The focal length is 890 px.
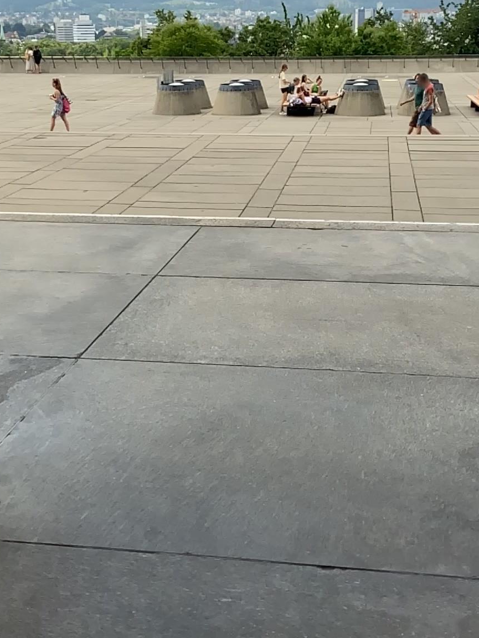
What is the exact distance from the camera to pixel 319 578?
235 cm

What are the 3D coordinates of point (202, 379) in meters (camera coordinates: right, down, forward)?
(-0.15, 0.25, 3.65)

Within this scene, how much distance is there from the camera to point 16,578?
2.37 metres

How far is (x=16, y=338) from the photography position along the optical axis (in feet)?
13.5

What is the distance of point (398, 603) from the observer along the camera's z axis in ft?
7.40

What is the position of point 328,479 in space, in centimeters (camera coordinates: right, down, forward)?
(28, 50, 284)

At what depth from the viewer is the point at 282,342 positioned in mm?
4057

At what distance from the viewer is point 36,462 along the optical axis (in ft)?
9.68

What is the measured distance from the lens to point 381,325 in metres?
4.24

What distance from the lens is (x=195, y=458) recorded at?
299 centimetres

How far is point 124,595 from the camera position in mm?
2297

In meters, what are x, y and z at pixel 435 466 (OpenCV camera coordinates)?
(0.63, 0.47, 2.91)
